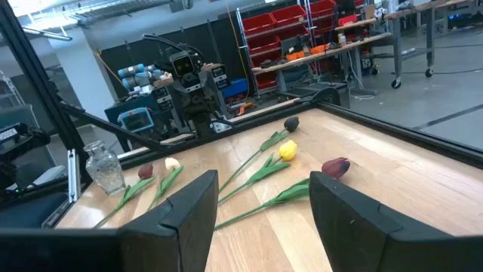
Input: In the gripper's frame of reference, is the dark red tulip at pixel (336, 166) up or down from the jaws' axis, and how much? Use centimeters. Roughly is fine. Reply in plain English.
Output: In gripper coordinates, the vertical correction needed to align with the dark red tulip at pixel (336, 166) is 13 cm down.
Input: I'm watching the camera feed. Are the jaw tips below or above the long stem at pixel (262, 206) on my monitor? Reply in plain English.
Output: In the 2D image, the jaw tips are above the long stem at pixel (262, 206).
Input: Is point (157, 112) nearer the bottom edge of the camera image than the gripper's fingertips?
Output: No.
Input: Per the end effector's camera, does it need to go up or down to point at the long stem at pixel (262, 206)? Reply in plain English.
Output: To face the long stem at pixel (262, 206) head-on, the arm should shift in its camera frame down.
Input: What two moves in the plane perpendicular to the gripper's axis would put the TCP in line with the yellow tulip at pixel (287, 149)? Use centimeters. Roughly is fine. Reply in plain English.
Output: In the end effector's frame, pointing the fingers straight at the yellow tulip at pixel (287, 149) calls for a shift of 8 cm right and 15 cm down.
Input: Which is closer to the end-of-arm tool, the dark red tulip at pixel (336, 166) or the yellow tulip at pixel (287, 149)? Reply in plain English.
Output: The fingertips lie closer to one of the dark red tulip at pixel (336, 166) and the yellow tulip at pixel (287, 149): the dark red tulip.
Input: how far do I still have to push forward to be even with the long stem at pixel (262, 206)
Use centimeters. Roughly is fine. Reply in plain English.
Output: Looking down the gripper's axis, the fingertips are behind the long stem at pixel (262, 206) by 23 cm.
